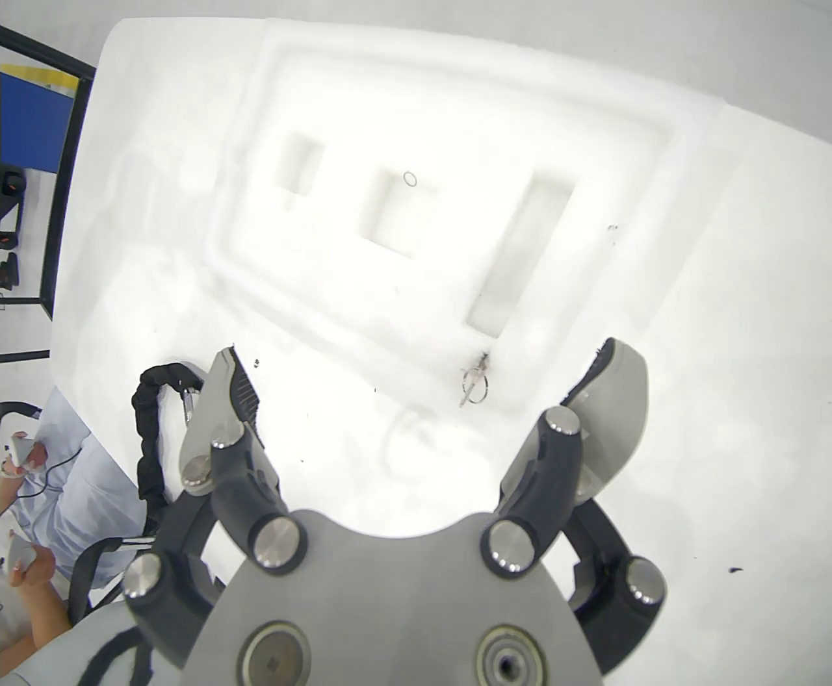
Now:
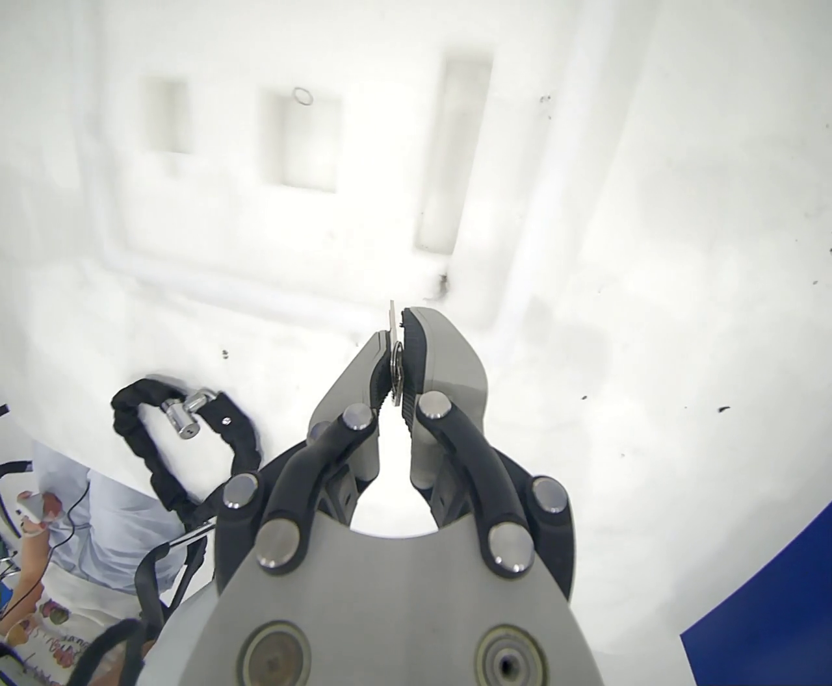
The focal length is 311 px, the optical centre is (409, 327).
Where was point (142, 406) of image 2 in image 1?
[164, 388]
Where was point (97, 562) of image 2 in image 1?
[50, 529]
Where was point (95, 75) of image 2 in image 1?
[254, 116]
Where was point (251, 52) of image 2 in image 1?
[381, 137]
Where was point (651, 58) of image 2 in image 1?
[715, 217]
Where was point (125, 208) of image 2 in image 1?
[236, 220]
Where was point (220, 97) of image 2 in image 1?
[344, 162]
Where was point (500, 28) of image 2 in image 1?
[585, 167]
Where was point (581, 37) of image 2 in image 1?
[653, 188]
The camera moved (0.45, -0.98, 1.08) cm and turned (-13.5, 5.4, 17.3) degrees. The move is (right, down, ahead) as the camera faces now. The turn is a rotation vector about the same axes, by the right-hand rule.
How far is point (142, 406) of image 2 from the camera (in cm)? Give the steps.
Same point in image 1: (164, 388)
Lens distortion: too large to triangulate
Depth ≈ 34.8 cm
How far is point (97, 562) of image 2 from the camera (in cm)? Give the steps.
Same point in image 1: (50, 529)
Lens distortion: too large to triangulate
Depth ≈ 62.2 cm
